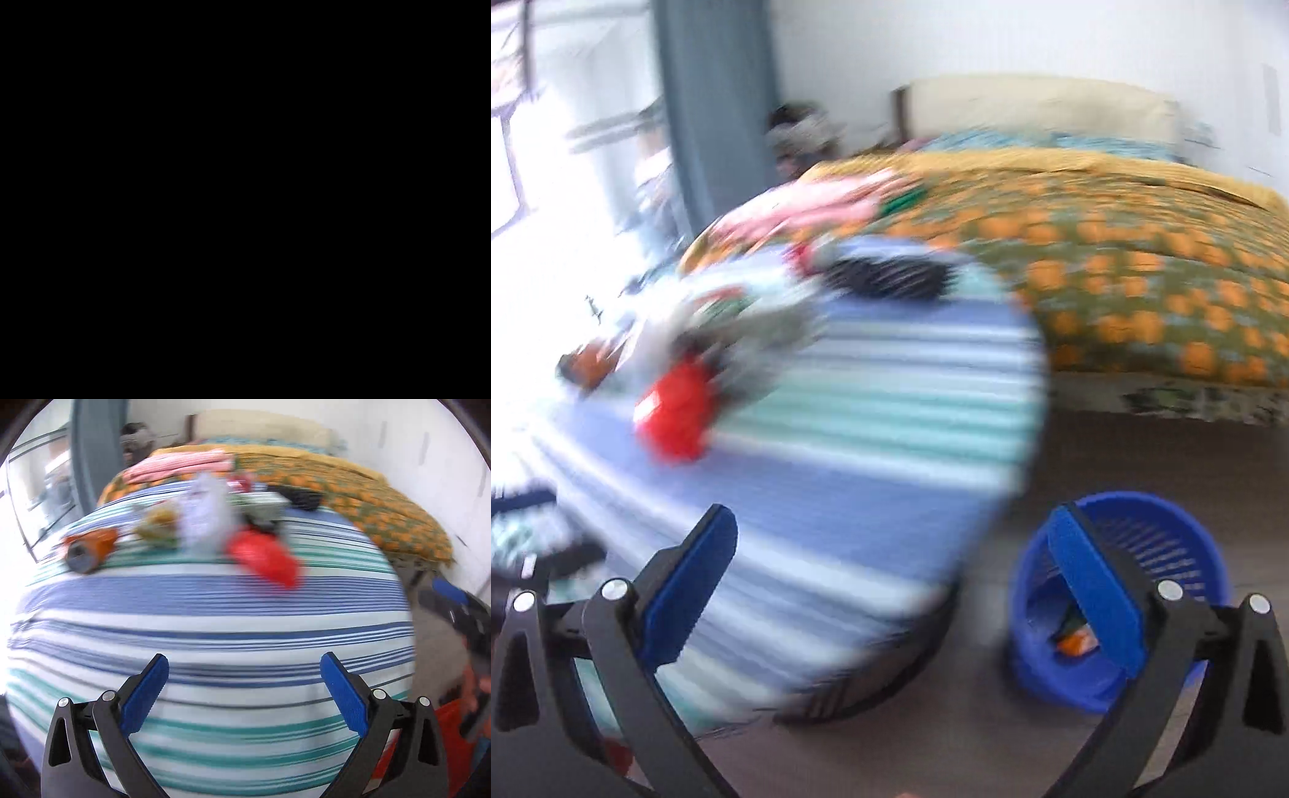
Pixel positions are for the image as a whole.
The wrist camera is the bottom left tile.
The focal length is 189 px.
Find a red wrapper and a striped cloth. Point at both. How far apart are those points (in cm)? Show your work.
Red wrapper: at (263, 556), depth ~ 15.4 cm
Striped cloth: at (214, 613), depth ~ 15.5 cm
Offset across the image ~ 6.3 cm
Depth offset = 15.5 - 15.4 = 0.1 cm
Distance = sqrt(offset across the image**2 + depth offset**2) = sqrt(6.3**2 + 0.1**2) = 6.3 cm
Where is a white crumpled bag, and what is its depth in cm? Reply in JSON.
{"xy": [203, 512], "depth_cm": 15.5}
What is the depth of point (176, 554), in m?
0.205
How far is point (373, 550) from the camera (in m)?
0.254
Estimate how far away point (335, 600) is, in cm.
17.3
